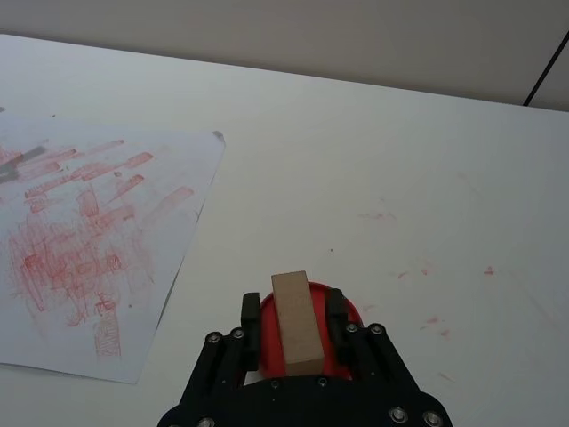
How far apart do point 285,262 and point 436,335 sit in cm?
10.4

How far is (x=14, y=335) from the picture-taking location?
204mm

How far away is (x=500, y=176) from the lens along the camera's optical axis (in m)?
0.298

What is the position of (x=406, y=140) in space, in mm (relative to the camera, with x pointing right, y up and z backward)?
(113, 67, -322)

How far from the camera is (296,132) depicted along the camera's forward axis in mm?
326

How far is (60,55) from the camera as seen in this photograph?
0.394 m

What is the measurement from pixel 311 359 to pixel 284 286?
37mm

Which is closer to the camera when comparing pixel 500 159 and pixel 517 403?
pixel 517 403

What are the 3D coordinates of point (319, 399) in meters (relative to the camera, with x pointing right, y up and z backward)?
(0.011, -0.056, -0.105)

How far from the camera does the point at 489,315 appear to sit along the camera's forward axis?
0.219 meters

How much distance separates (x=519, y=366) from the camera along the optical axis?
20.0 centimetres

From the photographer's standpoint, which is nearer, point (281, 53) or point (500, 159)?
point (500, 159)

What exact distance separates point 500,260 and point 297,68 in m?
0.280

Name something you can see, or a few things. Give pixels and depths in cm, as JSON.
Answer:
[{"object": "white table", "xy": [427, 160], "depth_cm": 30.8}, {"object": "light-brown wooden stamp", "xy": [295, 323], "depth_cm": 16.1}]

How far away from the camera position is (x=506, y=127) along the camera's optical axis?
1.098 ft

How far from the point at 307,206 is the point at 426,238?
91 mm

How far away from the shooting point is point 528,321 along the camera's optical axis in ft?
0.712

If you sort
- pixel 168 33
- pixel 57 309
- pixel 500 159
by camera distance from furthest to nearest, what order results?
pixel 168 33 → pixel 500 159 → pixel 57 309
